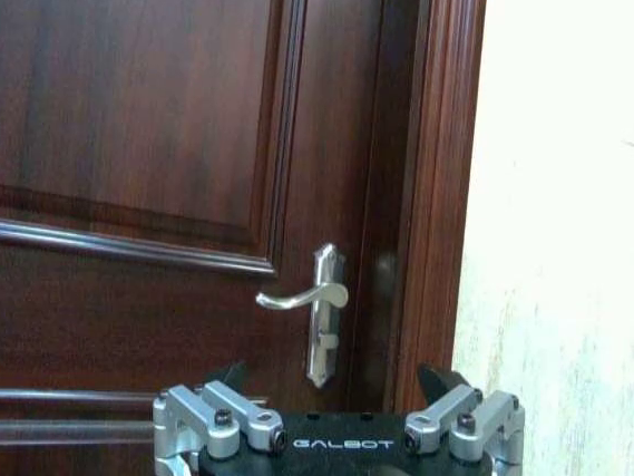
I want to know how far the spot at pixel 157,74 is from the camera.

44.0 centimeters.

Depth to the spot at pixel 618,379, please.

54.0 centimeters.

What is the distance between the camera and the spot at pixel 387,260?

46.0 centimeters.

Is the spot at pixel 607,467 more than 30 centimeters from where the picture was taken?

Yes.

